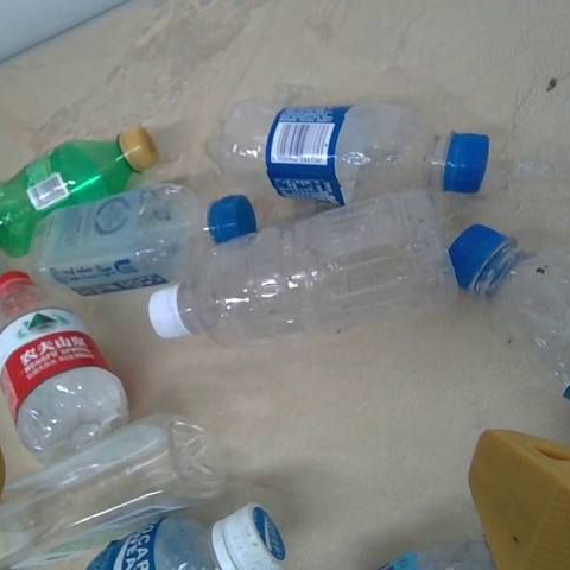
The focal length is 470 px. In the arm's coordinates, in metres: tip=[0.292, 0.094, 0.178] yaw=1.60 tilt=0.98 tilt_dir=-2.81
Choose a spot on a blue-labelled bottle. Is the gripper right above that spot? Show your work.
Blue-labelled bottle: at (244, 540)
Spot straight below the gripper: (379, 484)
Offset right in the image ~ -0.053 m
Offset up in the image ~ -0.023 m
Image right, in the arm's axes = (cos(yaw), sin(yaw)) = (cos(1.60), sin(1.60)) = (-0.029, 1.000)
Image up, in the arm's axes = (-sin(yaw), cos(yaw)) = (-1.000, -0.029)
Move = offset right * image right + offset up * image up = -0.053 * (-0.029, 1.000) + (-0.023) * (-1.000, -0.029) = (0.025, -0.052) m
Goal = tip + move = (0.292, 0.094) + (0.025, -0.052) = (0.317, 0.042) m
Distance to move = sqrt(0.025**2 + (-0.052)**2) = 0.058 m
Lined up (within 0.02 m)? 0.058 >= 0.02, so no
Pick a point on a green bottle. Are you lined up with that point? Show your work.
Green bottle: at (83, 171)
Spot straight below the gripper: (379, 484)
Offset right in the image ~ -0.175 m
Offset up in the image ~ 0.212 m
Image right, in the arm's axes = (cos(yaw), sin(yaw)) = (cos(1.60), sin(1.60)) = (-0.029, 1.000)
Image up, in the arm's axes = (-sin(yaw), cos(yaw)) = (-1.000, -0.029)
Move = offset right * image right + offset up * image up = -0.175 * (-0.029, 1.000) + 0.212 * (-1.000, -0.029) = (-0.207, -0.181) m
Goal = tip + move = (0.292, 0.094) + (-0.207, -0.181) = (0.085, -0.087) m
Distance to move = sqrt((-0.207)**2 + (-0.181)**2) = 0.275 m
Lined up (within 0.02 m)? 0.275 >= 0.02, so no
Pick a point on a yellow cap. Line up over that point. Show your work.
Yellow cap: at (135, 141)
Spot straight below the gripper: (379, 484)
Offset right in the image ~ -0.135 m
Offset up in the image ~ 0.231 m
Image right, in the arm's axes = (cos(yaw), sin(yaw)) = (cos(1.60), sin(1.60)) = (-0.029, 1.000)
Image up, in the arm's axes = (-sin(yaw), cos(yaw)) = (-1.000, -0.029)
Move = offset right * image right + offset up * image up = -0.135 * (-0.029, 1.000) + 0.231 * (-1.000, -0.029) = (-0.227, -0.142) m
Goal = tip + move = (0.292, 0.094) + (-0.227, -0.142) = (0.065, -0.048) m
Distance to move = sqrt((-0.227)**2 + (-0.142)**2) = 0.268 m
Lined up to begin with (within 0.02 m)? 0.268 >= 0.02, so no
